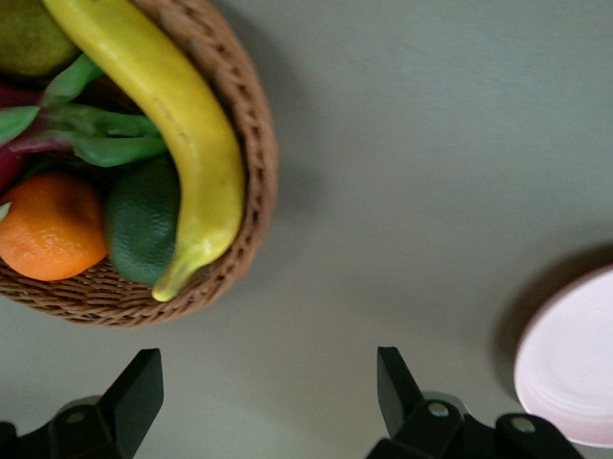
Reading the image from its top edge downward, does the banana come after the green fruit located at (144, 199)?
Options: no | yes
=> no
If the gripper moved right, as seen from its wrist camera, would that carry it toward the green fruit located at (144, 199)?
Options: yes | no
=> no
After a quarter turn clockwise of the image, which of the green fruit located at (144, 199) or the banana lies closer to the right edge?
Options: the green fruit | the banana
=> the banana
